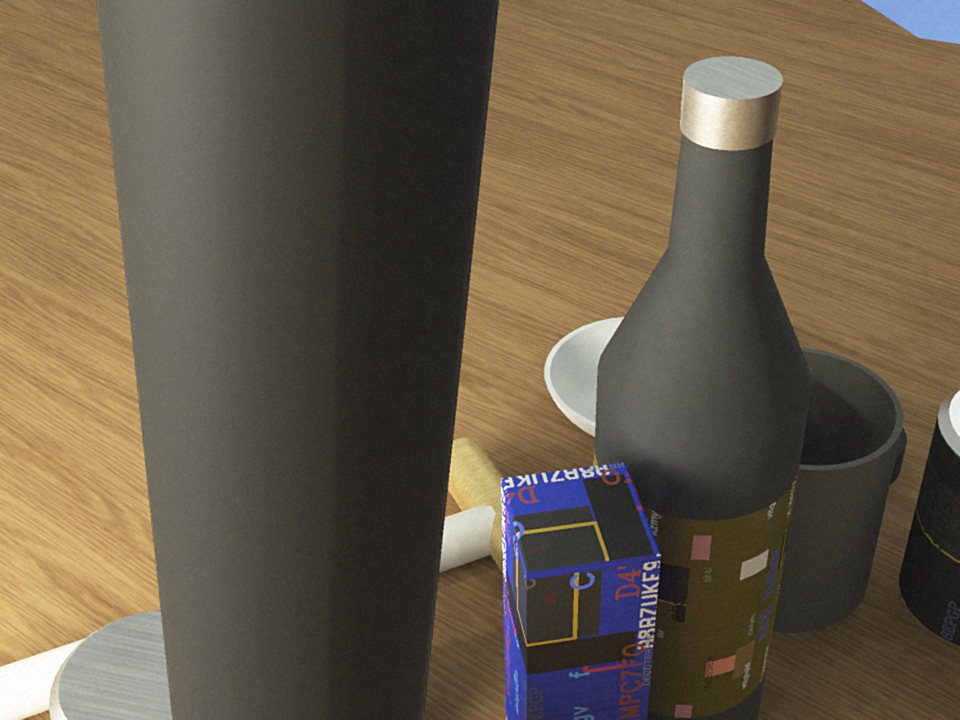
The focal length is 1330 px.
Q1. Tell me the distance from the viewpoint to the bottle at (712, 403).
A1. 44.3 centimeters

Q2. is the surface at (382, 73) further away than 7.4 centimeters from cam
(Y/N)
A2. Y

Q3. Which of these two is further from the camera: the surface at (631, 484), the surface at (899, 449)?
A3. the surface at (899, 449)

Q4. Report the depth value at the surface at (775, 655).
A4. 61.0 centimeters

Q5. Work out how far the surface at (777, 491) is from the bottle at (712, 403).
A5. 5.2 centimeters

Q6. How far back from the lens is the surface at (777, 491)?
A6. 47.3 centimeters

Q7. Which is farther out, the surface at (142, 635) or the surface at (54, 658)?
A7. the surface at (54, 658)

